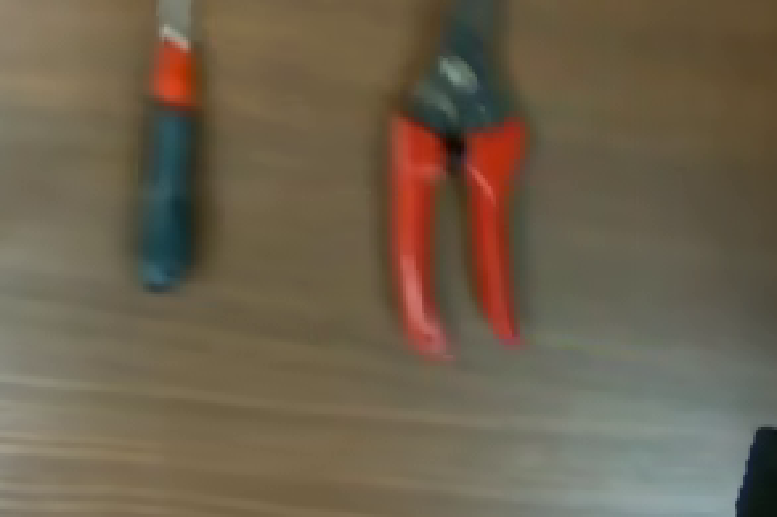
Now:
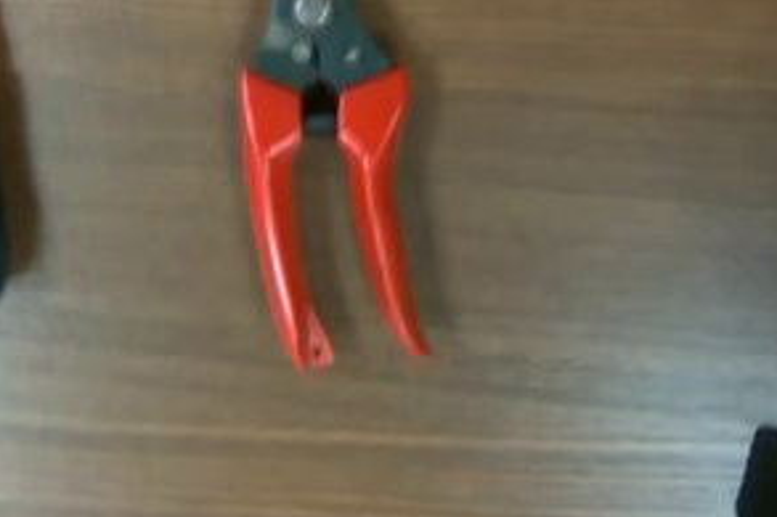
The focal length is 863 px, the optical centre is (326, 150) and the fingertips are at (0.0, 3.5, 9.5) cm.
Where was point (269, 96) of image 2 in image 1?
[419, 137]
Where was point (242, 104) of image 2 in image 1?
[393, 142]
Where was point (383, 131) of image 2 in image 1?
[502, 170]
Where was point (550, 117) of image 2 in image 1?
[616, 167]
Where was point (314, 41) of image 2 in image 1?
[453, 97]
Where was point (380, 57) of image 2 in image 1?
[501, 113]
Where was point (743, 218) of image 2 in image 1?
[750, 255]
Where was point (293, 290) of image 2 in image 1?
[422, 289]
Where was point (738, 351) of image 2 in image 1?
[740, 358]
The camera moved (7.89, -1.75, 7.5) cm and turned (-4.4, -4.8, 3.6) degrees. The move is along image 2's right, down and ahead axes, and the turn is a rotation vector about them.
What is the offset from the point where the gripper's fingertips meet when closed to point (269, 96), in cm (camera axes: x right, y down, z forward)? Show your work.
Same point in image 1: (419, 137)
Lens distortion: small
Corrected for the turn = (419, 137) rotated by (4.4, 4.8, -3.6) degrees = (490, 62)
Parallax in x = 490 - 269 = 221 px
Pixels from centre = 490 - 326 = 164 px
Depth = (focal length × move right - pixels from centre × move ahead) / parallax = (863 × 7.89 - 164 × 7.5) / 221 = (6809.07 - 1230) / 221 = 5579.07 / 221 = 25.2 cm
Right of the camera = (x - centre x) × depth / focal length = (269 - 326) × 25.2 / 863 = -1.7 cm
Down from the camera = (y - centre y) × depth / focal length = (96 - 150) × 25.2 / 863 = -1.6 cm
From the fingertips = (right, down, depth) - fingertips = (-1.7, -1.6, 25.2) - (0.0, 3.5, 9.5) = (-1.7, -5.1, 15.7) cm
Would the fingertips close on that exact spot? no
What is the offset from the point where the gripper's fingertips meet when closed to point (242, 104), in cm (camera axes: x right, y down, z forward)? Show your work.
Same point in image 1: (393, 142)
Lens distortion: small
Corrected for the turn = (393, 142) rotated by (4.4, 4.8, -3.6) degrees = (464, 69)
Parallax in x = 464 - 242 = 222 px
Pixels from centre = 464 - 326 = 138 px
Depth = (focal length × move right - pixels from centre × move ahead) / parallax = (863 × 7.89 - 138 × 7.5) / 222 = (6809.07 - 1035) / 222 = 5774.07 / 222 = 26.0 cm
Right of the camera = (x - centre x) × depth / focal length = (242 - 326) × 26.0 / 863 = -2.5 cm
Down from the camera = (y - centre y) × depth / focal length = (104 - 150) × 26.0 / 863 = -1.4 cm
From the fingertips = (right, down, depth) - fingertips = (-2.5, -1.4, 26.0) - (0.0, 3.5, 9.5) = (-2.5, -4.9, 16.5) cm
Would the fingertips close on that exact spot? no
